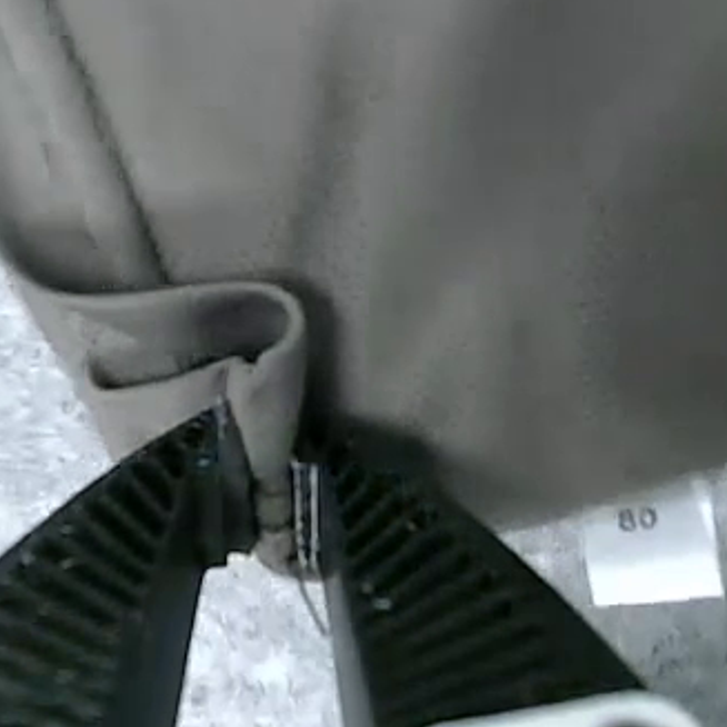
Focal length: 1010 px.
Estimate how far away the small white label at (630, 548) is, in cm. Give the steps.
Actual size ≈ 2.1 cm
Edges: (583, 555), (717, 536)
Size in pixels = √((717 − 583)² + (555 − 536)²) = 135 px
Distance = focal length × actual size / size in pixels = 1010 × 2.1 / 135 = 15.7 cm
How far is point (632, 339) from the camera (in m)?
0.13
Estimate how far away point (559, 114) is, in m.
0.12
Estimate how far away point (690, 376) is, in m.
0.13
